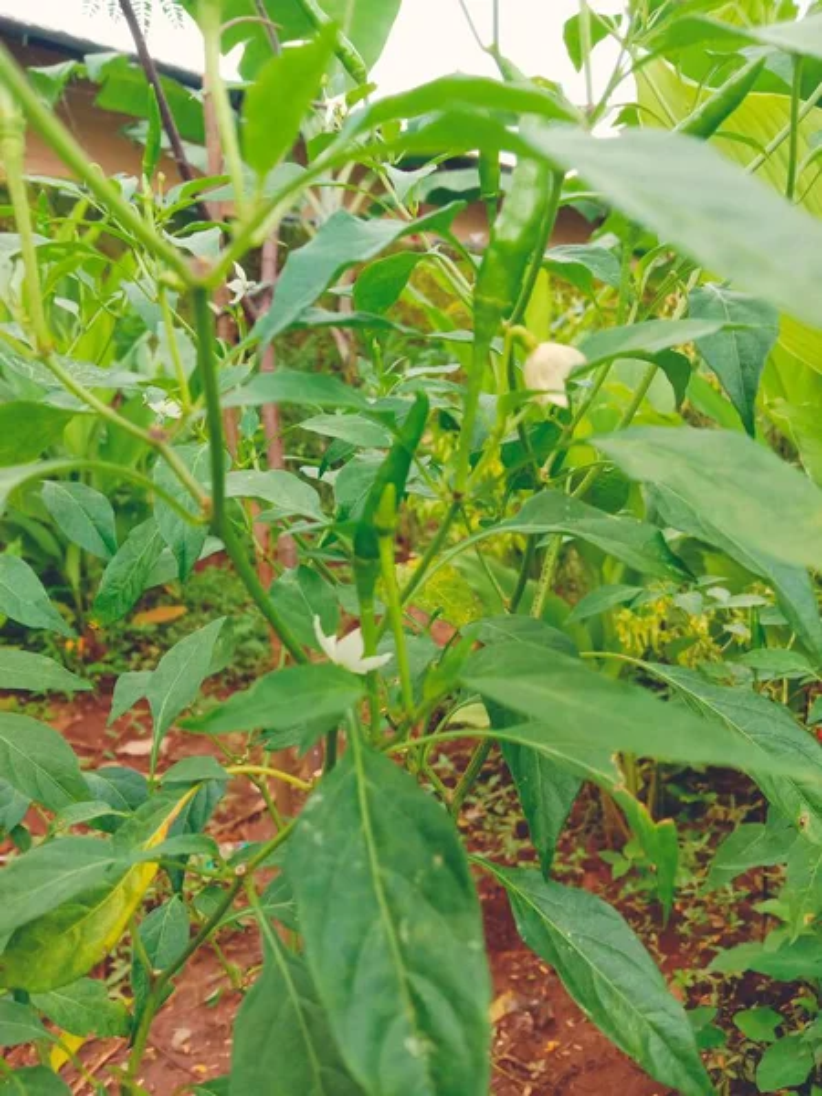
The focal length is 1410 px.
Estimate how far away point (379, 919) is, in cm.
35.1
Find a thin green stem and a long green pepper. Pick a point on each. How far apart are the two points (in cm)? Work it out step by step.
Thin green stem: pixel (220, 477), depth: about 37.6 cm
Long green pepper: pixel (508, 276), depth: about 40.2 cm
Gap in the image plane: about 9.8 cm
Depth gap = 40.2 - 37.6 = 2.6 cm
Straight-line distance = sqrt(gap in the image plane^2 + depth gap^2) = sqrt(9.8^2 + 2.6^2) = 10.1 cm
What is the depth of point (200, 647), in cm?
58.9
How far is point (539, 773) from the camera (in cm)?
47.6
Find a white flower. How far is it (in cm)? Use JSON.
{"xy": [349, 651], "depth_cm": 42.0}
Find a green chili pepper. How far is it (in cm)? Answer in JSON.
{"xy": [389, 486], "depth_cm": 39.3}
